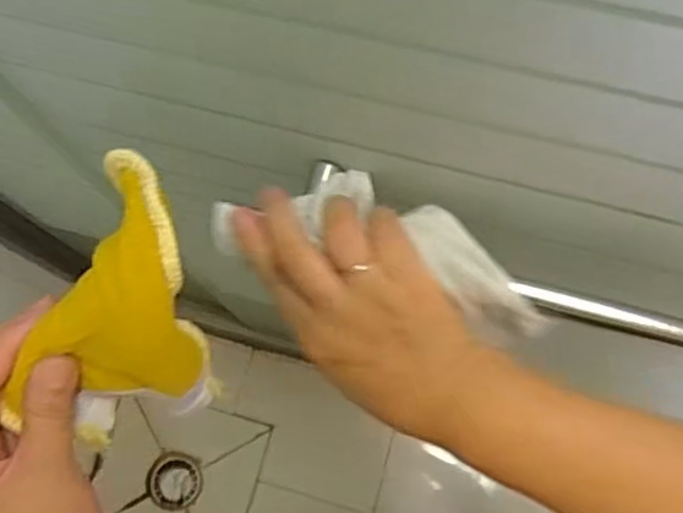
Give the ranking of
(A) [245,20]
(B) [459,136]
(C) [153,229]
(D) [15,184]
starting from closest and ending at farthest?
(C) [153,229] < (A) [245,20] < (B) [459,136] < (D) [15,184]

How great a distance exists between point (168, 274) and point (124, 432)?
109.5 centimetres

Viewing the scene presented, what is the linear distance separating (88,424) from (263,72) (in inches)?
7.26

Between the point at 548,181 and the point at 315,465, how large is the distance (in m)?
1.016

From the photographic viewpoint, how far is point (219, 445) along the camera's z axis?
1.300 metres

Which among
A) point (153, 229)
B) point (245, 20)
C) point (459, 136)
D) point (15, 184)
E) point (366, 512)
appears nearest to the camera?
point (153, 229)

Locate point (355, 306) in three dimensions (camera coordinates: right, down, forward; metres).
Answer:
(0.007, 0.026, 0.370)

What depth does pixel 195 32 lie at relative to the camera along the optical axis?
12.68 inches

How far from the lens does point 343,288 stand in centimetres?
37.0

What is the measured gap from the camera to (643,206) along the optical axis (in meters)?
0.354

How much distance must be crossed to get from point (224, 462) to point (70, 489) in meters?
1.033

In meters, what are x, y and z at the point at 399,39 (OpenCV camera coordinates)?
(0.022, -0.084, 0.279)

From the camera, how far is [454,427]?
363 mm

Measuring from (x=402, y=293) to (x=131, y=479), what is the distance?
106.2cm

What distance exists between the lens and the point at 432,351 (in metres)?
0.366

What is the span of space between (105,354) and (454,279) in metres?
0.180

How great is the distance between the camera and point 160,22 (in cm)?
32.7

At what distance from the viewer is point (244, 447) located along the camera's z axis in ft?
4.250

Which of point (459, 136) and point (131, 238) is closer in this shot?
point (131, 238)

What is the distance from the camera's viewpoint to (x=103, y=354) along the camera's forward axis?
0.306 metres

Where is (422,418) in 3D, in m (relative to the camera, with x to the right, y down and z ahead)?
(0.042, 0.083, 0.368)

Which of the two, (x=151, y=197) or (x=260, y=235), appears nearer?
(x=151, y=197)

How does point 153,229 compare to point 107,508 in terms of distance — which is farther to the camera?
point 107,508
